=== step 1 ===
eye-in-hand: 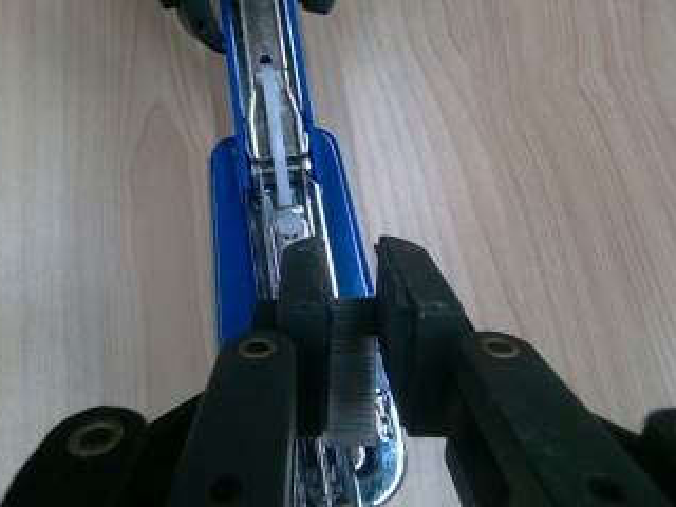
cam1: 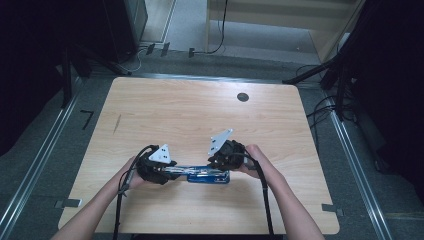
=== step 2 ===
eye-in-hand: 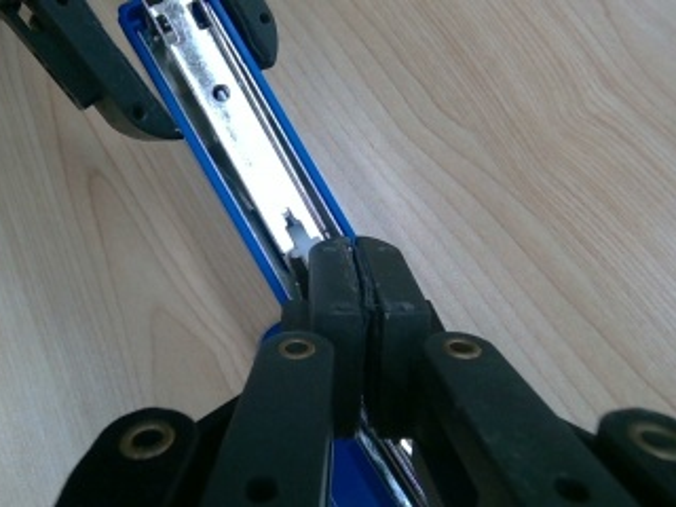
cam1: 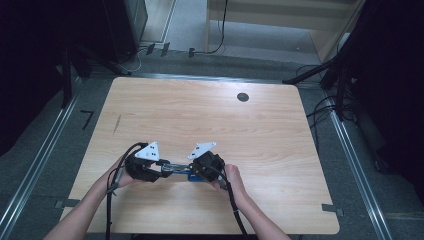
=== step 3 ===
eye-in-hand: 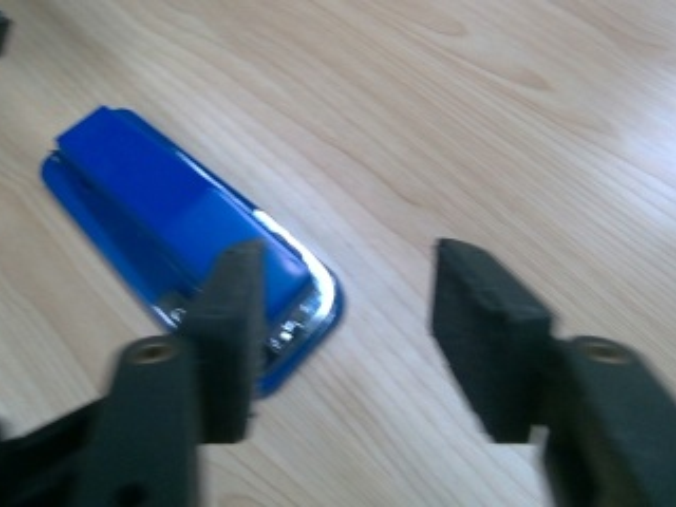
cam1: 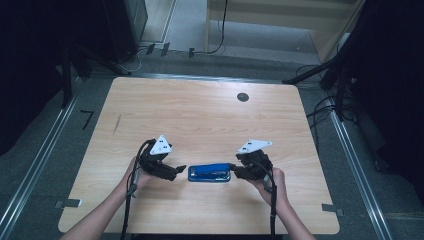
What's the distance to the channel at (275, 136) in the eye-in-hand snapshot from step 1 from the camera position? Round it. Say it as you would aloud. six inches
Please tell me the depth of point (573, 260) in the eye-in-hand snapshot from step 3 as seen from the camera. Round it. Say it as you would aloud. seven inches
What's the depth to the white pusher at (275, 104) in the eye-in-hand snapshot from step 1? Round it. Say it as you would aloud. six inches
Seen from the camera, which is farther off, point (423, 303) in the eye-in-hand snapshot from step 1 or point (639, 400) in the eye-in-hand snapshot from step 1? point (639, 400) in the eye-in-hand snapshot from step 1
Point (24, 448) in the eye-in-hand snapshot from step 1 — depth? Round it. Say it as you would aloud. six inches
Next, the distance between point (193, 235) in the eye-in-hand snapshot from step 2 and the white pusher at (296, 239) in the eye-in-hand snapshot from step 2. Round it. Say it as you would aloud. three inches
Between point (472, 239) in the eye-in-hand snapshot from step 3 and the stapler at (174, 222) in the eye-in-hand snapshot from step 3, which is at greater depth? point (472, 239) in the eye-in-hand snapshot from step 3
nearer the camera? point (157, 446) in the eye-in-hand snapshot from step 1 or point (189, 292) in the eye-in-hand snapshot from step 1 point (157, 446) in the eye-in-hand snapshot from step 1
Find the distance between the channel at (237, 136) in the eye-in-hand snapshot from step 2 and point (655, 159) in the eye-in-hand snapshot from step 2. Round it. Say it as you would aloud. six inches
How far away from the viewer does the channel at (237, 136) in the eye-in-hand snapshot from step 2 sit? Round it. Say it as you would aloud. four inches
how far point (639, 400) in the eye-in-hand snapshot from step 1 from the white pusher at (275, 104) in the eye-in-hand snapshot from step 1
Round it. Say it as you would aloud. seven inches
